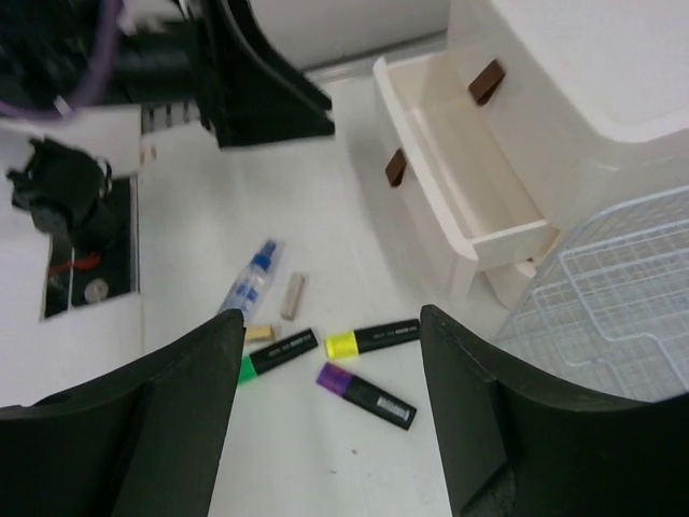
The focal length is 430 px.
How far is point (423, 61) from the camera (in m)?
0.458
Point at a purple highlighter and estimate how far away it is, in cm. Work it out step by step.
Position in the image: (336, 379)
Edge pixels: (321, 371), (412, 419)
Apparent span = sqrt((412 - 321)^2 + (419 - 371)^2) = 103 px
Real span: about 10.3 cm
Distance from the camera = focal length * real span / apparent span = 430 * 10.3 / 103 = 43.0 cm
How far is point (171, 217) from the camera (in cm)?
57.8
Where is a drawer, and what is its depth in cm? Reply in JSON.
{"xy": [477, 220], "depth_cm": 43.5}
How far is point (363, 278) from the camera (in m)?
0.506
